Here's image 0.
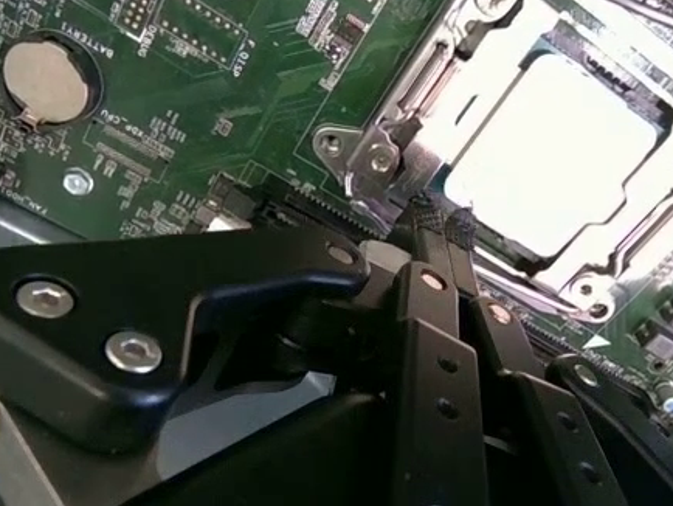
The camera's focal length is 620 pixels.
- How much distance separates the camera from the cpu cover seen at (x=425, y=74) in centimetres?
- ~14.6 centimeters.
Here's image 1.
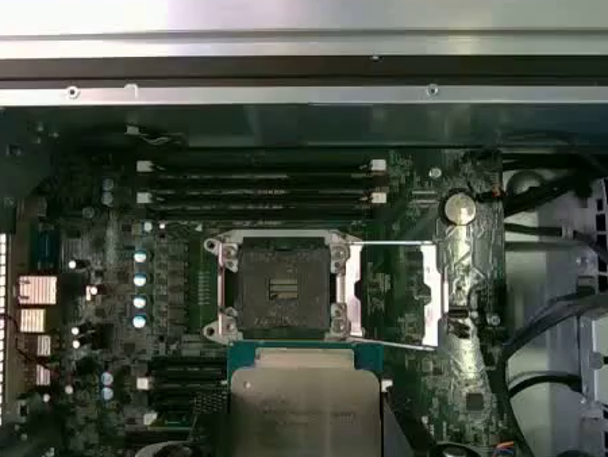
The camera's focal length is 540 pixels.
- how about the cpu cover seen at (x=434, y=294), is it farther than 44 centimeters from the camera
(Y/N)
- N.
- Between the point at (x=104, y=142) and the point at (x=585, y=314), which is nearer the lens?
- The point at (x=585, y=314).
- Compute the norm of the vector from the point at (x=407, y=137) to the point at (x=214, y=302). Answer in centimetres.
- ~16.0 centimeters.
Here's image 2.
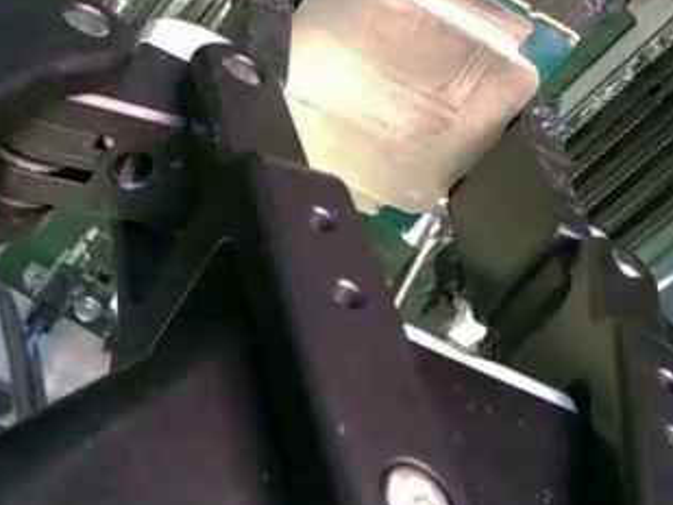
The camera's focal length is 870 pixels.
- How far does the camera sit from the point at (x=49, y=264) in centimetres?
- ~24.5 centimeters.
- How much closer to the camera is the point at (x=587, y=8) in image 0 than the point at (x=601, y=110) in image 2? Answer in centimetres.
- 7.1 centimeters.
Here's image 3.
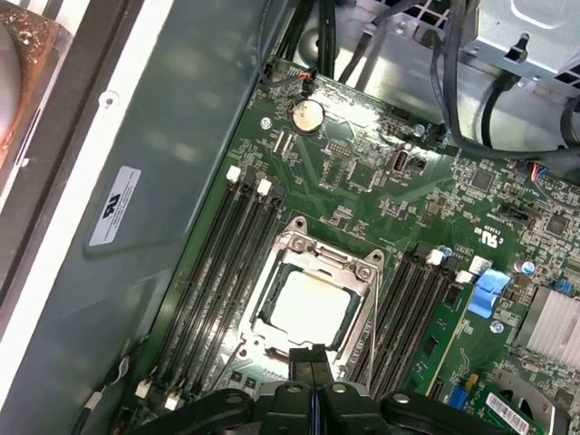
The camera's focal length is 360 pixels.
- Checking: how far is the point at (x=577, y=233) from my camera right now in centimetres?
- ~23.7 centimeters.
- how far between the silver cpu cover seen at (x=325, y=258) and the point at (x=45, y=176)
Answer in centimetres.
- ~17.2 centimeters.
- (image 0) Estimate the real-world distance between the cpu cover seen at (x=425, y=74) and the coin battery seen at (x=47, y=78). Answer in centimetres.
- ~9.0 centimeters.
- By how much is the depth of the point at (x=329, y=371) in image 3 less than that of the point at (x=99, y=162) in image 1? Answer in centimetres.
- 21.4 centimeters.
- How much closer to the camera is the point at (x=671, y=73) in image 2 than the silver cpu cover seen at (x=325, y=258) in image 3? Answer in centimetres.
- 3.1 centimeters.
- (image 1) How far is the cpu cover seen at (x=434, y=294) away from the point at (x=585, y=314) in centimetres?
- ~9.2 centimeters.
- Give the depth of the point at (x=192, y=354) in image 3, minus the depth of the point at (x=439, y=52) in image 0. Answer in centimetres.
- 9.3 centimeters.
